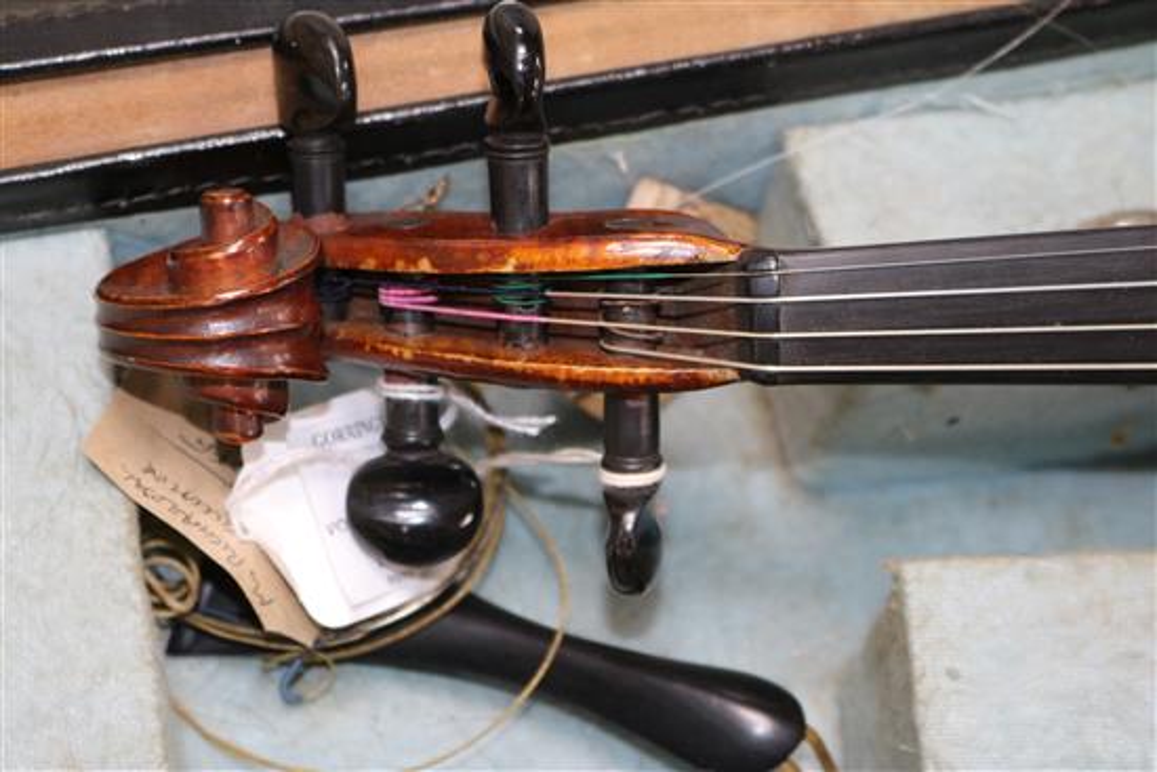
The distance separating the paper tag at (x=190, y=499) and the white string tie at (x=465, y=404) is roughly 5.2 cm.
The white thread at (x=539, y=459) is approximately 0.2 cm in width.
The true width of the scroll volute is 3.5 cm.
The white thread at (x=539, y=459) sits 42.6 cm from the camera.
